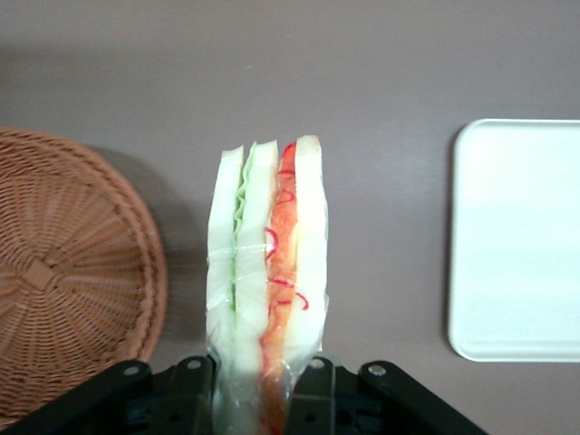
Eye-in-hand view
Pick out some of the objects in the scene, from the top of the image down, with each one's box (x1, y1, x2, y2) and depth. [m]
white tray: [449, 120, 580, 362]; 0.390 m
brown wicker basket: [0, 129, 168, 430]; 0.371 m

